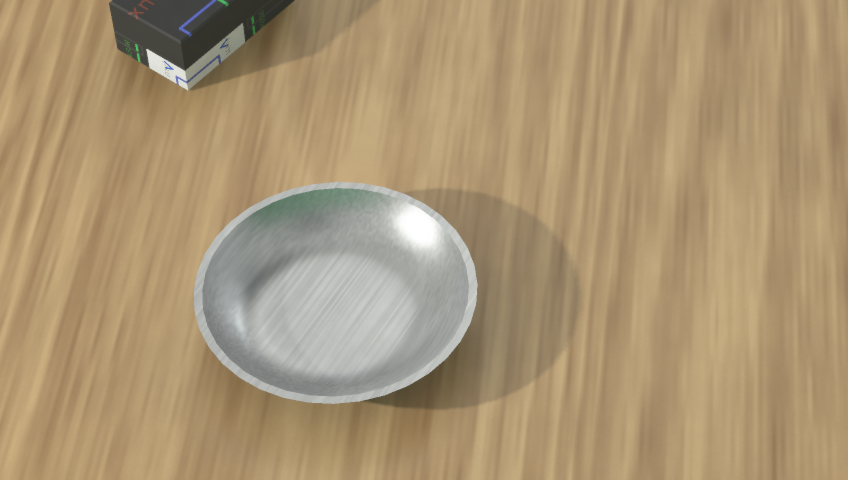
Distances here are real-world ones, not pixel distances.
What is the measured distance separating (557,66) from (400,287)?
0.132 metres

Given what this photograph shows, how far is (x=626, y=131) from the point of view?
2.491ft

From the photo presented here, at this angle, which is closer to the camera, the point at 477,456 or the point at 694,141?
the point at 477,456

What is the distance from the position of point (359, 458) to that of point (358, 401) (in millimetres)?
21

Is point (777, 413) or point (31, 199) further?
point (31, 199)

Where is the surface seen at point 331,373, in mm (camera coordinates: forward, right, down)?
(681, -32, 47)

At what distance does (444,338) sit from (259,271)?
7.7cm

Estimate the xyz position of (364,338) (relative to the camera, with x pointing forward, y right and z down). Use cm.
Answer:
(69.1, -2.1, 3.5)

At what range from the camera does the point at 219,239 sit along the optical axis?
703mm

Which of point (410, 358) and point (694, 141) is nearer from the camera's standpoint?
point (410, 358)

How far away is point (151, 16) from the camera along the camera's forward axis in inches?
30.15

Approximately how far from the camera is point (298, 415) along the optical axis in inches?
26.56

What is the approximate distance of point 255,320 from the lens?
27.41 inches

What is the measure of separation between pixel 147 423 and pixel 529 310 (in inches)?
5.59

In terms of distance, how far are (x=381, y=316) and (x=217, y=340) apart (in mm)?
61

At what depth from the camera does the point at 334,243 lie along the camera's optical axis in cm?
71.9

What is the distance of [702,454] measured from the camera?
662 mm

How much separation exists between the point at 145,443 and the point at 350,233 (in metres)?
0.112

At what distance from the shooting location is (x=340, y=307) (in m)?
0.700

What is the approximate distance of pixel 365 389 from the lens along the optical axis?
66.9 cm

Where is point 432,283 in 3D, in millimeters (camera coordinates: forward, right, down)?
(703, 3, 16)
